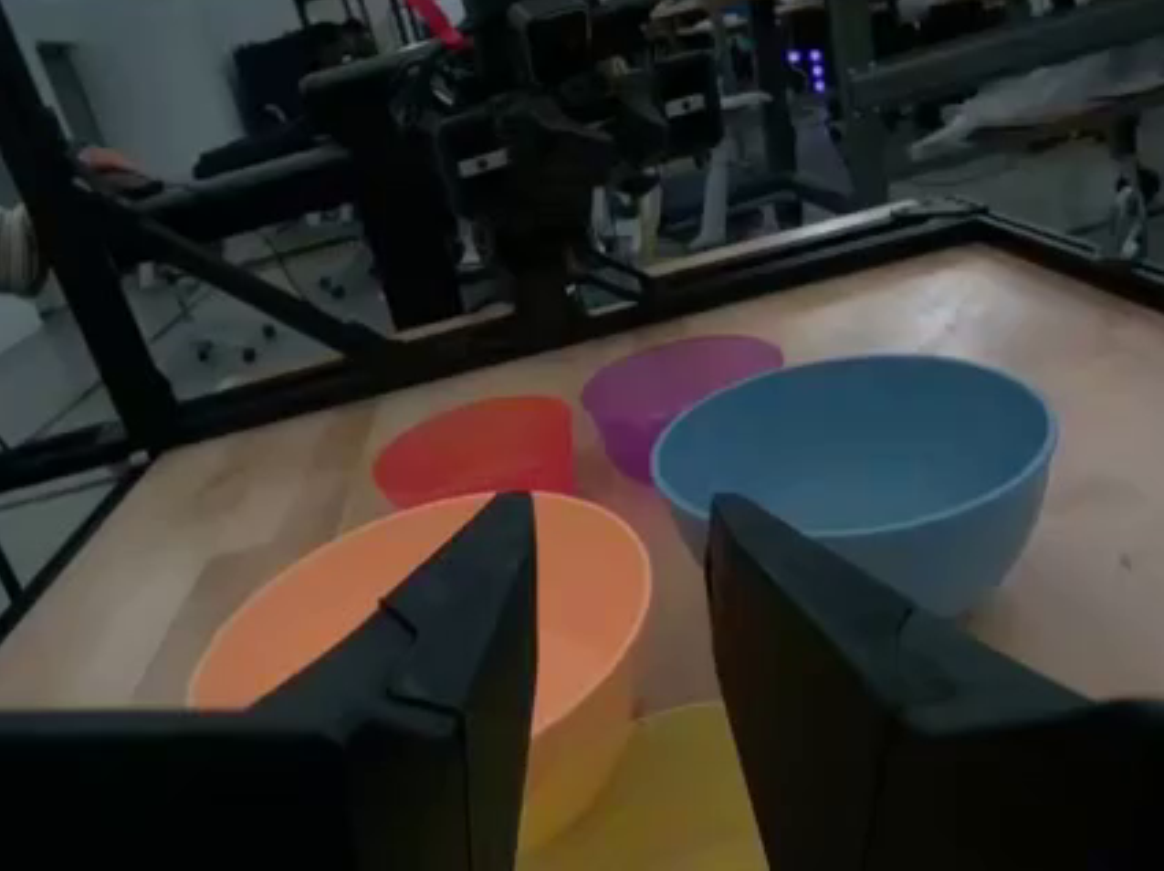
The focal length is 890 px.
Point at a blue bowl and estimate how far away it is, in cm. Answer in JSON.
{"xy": [886, 447], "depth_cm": 40.1}
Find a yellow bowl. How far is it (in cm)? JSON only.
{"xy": [666, 820], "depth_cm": 28.9}
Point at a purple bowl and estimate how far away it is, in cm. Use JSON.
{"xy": [655, 382], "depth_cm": 57.6}
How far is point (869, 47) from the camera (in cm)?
213.7
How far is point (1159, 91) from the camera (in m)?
2.36
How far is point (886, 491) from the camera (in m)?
0.40
